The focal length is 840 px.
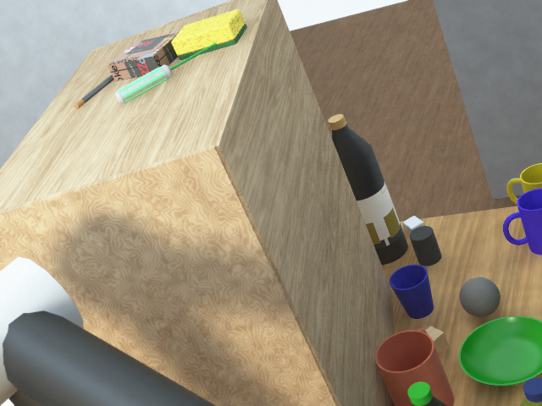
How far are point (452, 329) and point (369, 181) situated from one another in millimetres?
316

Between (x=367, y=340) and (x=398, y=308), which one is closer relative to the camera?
(x=367, y=340)

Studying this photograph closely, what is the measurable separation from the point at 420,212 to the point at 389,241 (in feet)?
6.142

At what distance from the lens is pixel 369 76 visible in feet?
15.913

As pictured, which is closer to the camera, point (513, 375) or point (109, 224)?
point (109, 224)

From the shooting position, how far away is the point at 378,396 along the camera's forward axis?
122.8cm

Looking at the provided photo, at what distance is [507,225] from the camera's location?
1.483 m

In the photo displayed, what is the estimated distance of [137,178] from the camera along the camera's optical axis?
0.871 metres

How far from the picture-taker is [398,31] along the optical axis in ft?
17.313

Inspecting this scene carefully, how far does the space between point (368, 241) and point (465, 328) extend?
22.1 cm

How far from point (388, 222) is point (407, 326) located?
22.8 cm

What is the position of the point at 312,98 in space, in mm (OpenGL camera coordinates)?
(67, 168, -1348)

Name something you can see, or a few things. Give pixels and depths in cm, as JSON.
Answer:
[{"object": "sponge", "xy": [209, 34], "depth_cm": 110.7}, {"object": "mug", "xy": [407, 357], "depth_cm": 130.9}]

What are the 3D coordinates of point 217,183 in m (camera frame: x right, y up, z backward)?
(-0.055, 0.020, -0.865)

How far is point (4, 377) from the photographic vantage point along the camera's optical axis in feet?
2.475

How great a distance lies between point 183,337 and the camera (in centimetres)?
98.1

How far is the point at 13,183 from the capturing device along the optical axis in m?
0.982

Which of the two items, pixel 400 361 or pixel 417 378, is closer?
pixel 417 378
